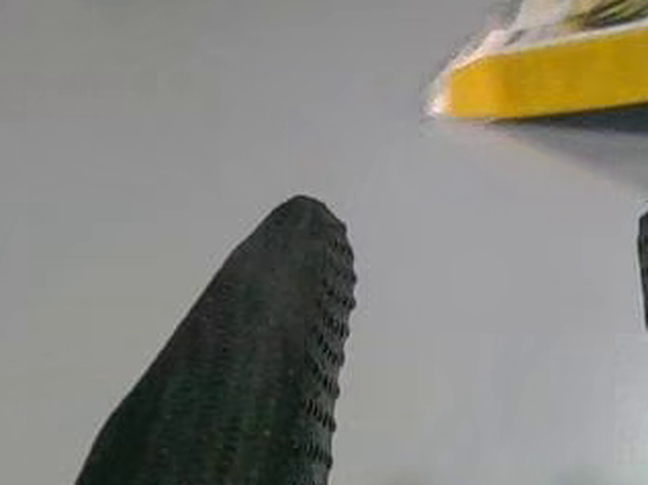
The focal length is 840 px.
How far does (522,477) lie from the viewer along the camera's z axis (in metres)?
0.248

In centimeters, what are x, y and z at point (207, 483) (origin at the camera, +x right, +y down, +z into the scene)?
(-0.8, 1.7, 6.2)

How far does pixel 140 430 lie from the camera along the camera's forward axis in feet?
0.217

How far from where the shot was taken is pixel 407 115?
1.433 ft

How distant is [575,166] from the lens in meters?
0.374

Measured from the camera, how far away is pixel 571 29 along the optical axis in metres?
0.389

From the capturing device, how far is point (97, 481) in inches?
2.54

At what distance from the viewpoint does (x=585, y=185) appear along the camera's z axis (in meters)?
0.361

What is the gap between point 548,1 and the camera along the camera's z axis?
1.531 ft

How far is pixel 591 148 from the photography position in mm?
385
